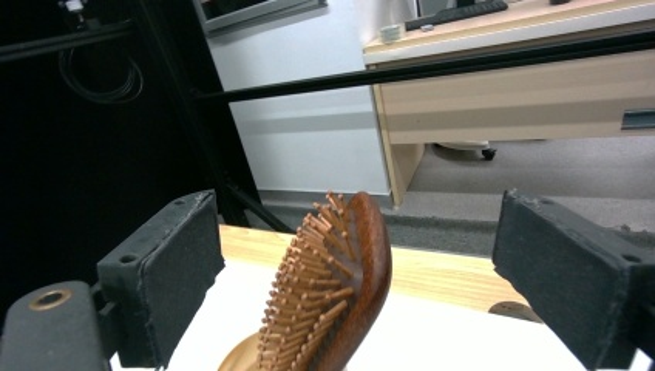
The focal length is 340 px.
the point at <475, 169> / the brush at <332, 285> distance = 5.8 feet.
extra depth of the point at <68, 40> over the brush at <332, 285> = 3.1 feet.
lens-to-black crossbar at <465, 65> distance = 2.8 feet.
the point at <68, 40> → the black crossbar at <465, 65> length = 4.1 feet.
